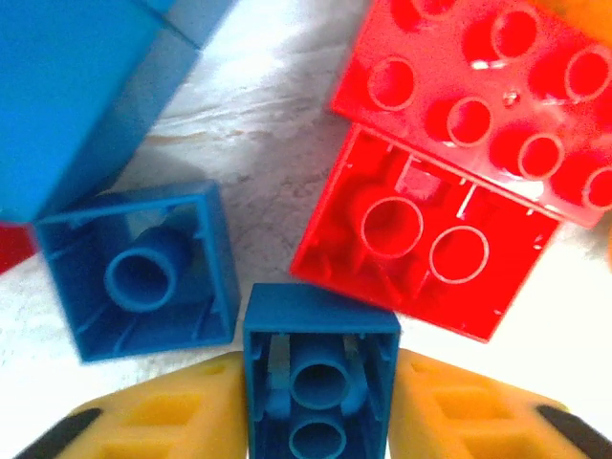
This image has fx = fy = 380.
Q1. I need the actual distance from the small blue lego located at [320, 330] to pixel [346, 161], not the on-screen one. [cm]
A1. 3.3 cm

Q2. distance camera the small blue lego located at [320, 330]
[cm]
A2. 7.4 cm

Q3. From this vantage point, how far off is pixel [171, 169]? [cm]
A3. 8.9 cm

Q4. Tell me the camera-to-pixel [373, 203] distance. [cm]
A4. 7.3 cm

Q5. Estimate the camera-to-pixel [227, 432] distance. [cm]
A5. 6.7 cm

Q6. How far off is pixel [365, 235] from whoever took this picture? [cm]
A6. 7.8 cm

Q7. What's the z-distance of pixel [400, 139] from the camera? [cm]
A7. 7.1 cm

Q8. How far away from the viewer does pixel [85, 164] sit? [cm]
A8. 6.3 cm

